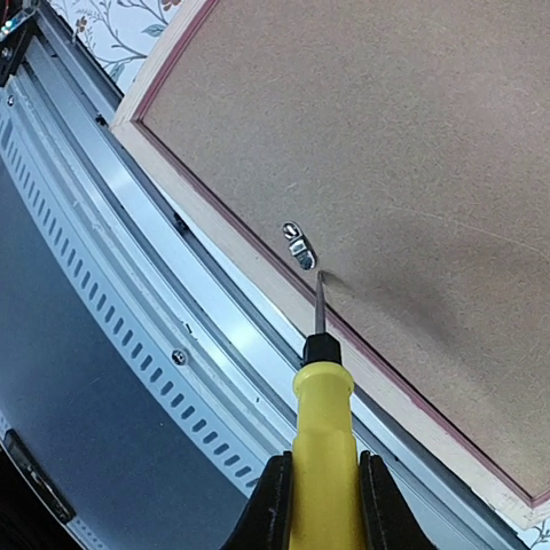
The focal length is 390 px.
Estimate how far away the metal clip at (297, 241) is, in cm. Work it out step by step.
True span ≈ 2.4 cm
Endpoints: (288, 223), (311, 270)
Span in pixels = √((311 − 288)² + (270 − 223)²) = 52 px
Distance = focal length × true span / span in pixels = 390 × 2.4 / 52 = 18.0 cm
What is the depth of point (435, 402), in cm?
17.2
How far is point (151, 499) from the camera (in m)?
0.285
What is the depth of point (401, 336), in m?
0.171
